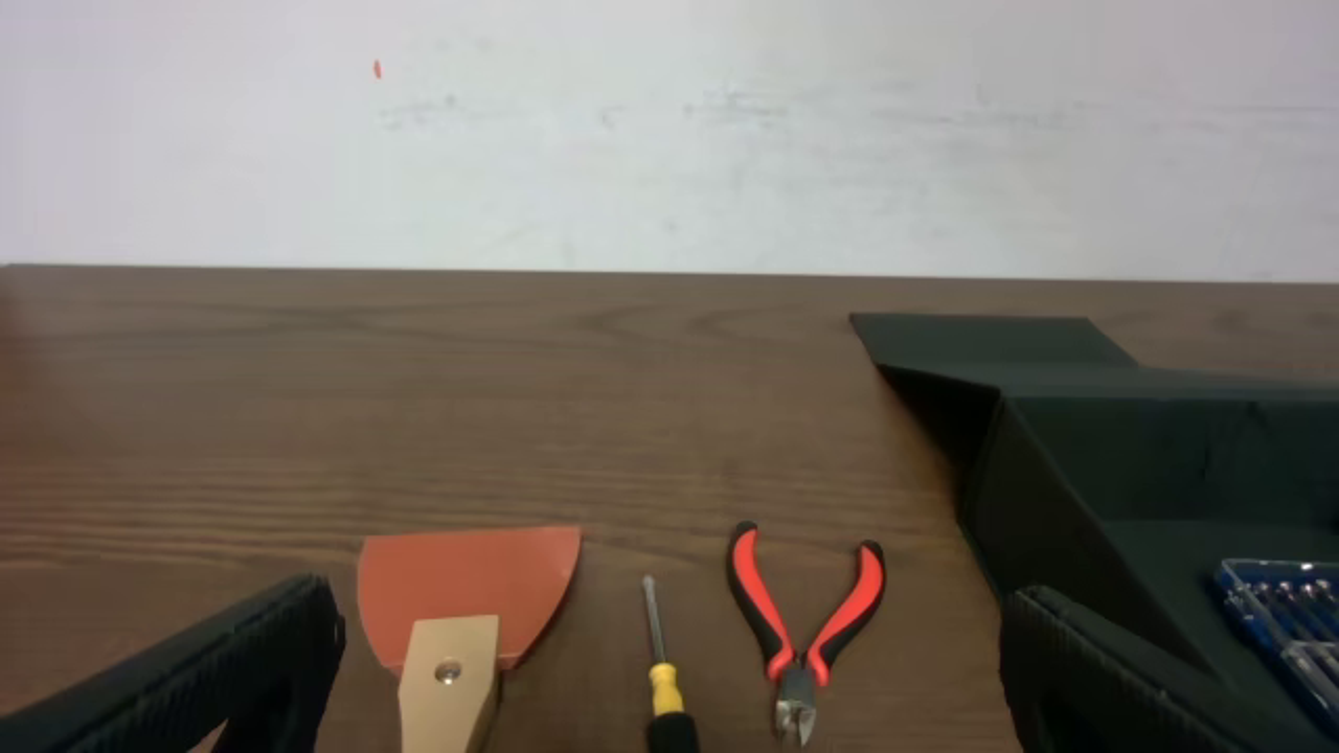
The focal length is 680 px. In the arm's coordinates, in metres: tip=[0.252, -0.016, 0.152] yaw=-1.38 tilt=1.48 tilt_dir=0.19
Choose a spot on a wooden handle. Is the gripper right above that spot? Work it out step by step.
Wooden handle: at (448, 676)
Spot straight below the gripper: below the picture
Error right in the picture: about -0.081 m
Error up in the picture: about 0.097 m
Picture right, in the arm's axes = (cos(yaw), sin(yaw)) = (cos(-1.38), sin(-1.38)) = (0.190, -0.982)
Picture up, in the arm's axes = (-sin(yaw), cos(yaw)) = (0.982, 0.190)
Move = error right * picture right + error up * picture up = -0.081 * (0.190, -0.982) + 0.097 * (0.982, 0.190) = (0.080, 0.098) m
Goal = tip + move = (0.252, -0.016) + (0.080, 0.098) = (0.332, 0.082) m
Distance to move = sqrt(0.080^2 + 0.098^2) = 0.127 m
Lined up (within 0.02 m)? 0.127 >= 0.02, so no
